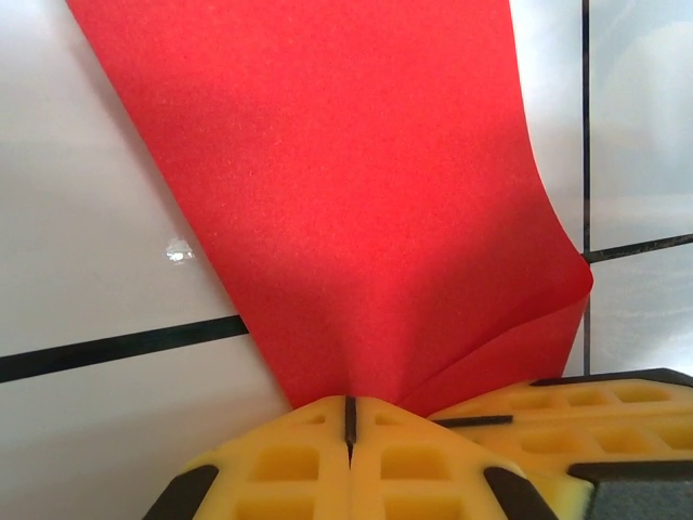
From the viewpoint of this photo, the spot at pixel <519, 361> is 11.9 cm away.
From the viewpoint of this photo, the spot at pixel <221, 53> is 7.6 cm away.
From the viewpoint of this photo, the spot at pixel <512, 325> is 12.2 cm away.
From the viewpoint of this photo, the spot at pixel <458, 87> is 10.6 cm away.
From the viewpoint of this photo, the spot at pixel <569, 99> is 13.2 cm away.
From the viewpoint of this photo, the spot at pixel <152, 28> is 7.0 cm away.
